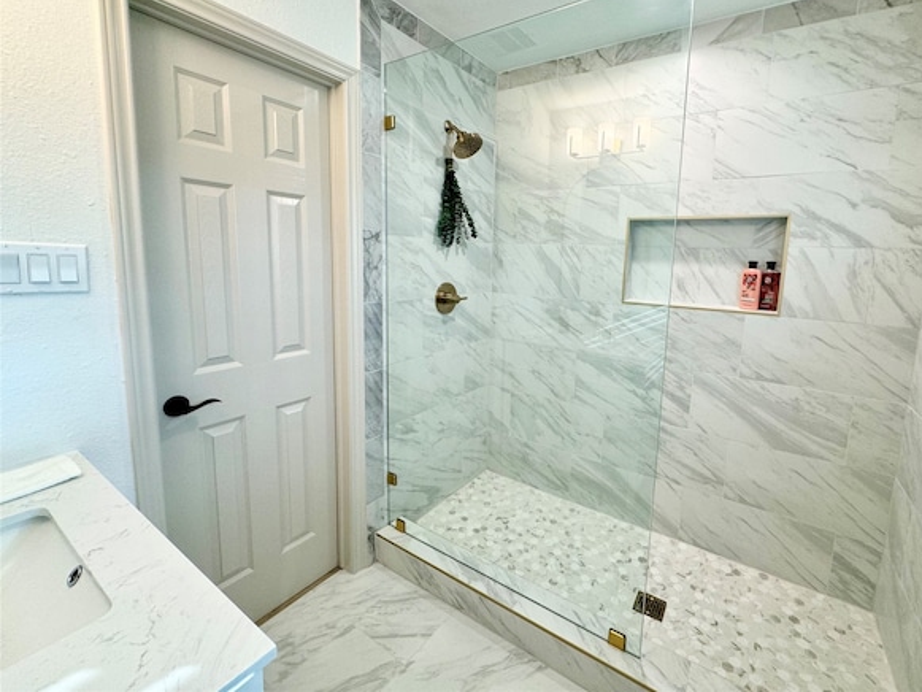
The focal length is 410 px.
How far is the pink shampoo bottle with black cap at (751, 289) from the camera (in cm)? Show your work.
Edge pixels: (751, 260), (748, 311)
Physical span ≈ 20.6 cm
Apparent span = √((751 − 748)² + (311 − 260)²) = 51 px
Distance = focal length × physical span / apparent span = 410 × 20.6 / 51 = 165.6 cm
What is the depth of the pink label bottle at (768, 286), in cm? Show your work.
Edge pixels: (772, 260), (767, 311)
Physical span ≈ 20.5 cm
Apparent span = √((772 − 767)² + (311 − 260)²) = 51 px
Distance = focal length × physical span / apparent span = 410 × 20.5 / 51 = 164.8 cm
